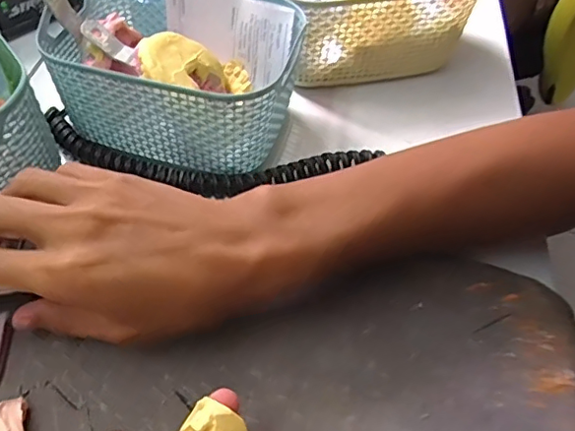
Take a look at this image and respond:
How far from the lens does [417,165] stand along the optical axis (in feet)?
1.000

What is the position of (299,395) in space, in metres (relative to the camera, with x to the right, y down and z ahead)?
(0.005, 0.092, 0.289)

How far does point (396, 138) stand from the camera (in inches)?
16.61

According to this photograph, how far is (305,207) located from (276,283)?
0.042 metres

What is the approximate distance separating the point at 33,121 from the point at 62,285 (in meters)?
0.111

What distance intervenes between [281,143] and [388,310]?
0.145 metres

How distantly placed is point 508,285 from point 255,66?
0.227 metres

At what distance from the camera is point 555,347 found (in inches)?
12.61

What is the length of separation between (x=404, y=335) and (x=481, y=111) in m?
0.226

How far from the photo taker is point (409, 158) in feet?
1.022

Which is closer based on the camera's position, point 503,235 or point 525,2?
point 503,235

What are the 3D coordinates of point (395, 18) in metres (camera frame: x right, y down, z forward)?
(0.076, -0.144, 0.406)

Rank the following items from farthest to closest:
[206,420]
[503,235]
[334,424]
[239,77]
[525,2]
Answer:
1. [525,2]
2. [239,77]
3. [503,235]
4. [334,424]
5. [206,420]

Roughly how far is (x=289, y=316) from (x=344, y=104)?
19.7 centimetres

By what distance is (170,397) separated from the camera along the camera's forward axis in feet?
0.918

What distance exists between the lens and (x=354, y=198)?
0.288 metres

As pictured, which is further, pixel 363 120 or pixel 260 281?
pixel 363 120

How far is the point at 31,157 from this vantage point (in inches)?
11.86

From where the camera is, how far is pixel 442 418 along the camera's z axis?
0.290m

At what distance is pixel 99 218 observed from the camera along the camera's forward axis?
246mm

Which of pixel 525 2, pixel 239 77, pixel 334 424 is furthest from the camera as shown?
pixel 525 2

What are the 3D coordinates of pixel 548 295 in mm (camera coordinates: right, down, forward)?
(149, 46, 340)
